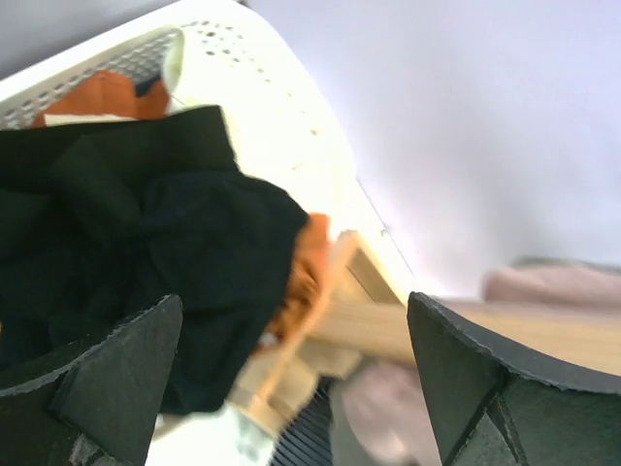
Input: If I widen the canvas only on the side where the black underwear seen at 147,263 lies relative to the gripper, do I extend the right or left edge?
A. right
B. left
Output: B
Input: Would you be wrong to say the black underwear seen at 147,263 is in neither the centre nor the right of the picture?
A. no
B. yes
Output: A
